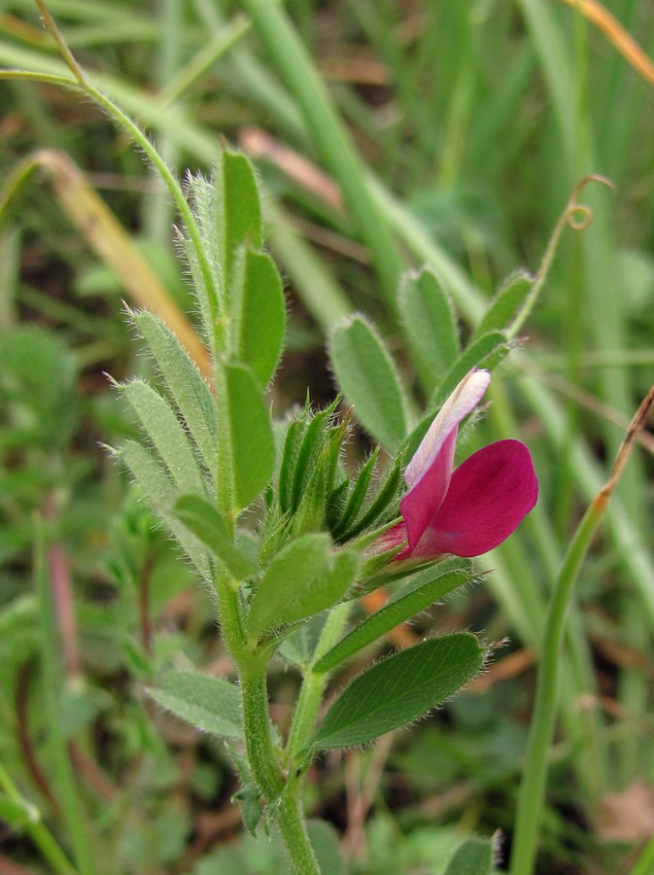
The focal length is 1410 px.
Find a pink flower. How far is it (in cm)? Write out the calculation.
Position in the image: (465, 489)
Opposite edges: (436, 557), (489, 374)
Span in the image = √((489 − 436)² + (557 − 374)²) = 191 px
Real span ≈ 1.4 cm
Distance = focal length × real span / span in the image = 1410 × 1.4 / 191 = 10.3 cm
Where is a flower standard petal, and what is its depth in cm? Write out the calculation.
Position in the image: (438, 456)
Opposite edges: (409, 551), (473, 370)
Span in the image = √((473 − 409)² + (551 − 370)²) = 192 px
Real span ≈ 1.4 cm
Distance = focal length × real span / span in the image = 1410 × 1.4 / 192 = 10.3 cm
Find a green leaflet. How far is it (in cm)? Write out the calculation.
Position in the image: (398, 690)
Opposite edges: (311, 743), (478, 644)
Span in the image = √((478 − 311)² + (743 − 644)²) = 194 px
Real span ≈ 1.6 cm
Distance = focal length × real span / span in the image = 1410 × 1.6 / 194 = 11.6 cm
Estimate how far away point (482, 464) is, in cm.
10.4
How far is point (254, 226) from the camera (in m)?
0.10
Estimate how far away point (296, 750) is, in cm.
11.6
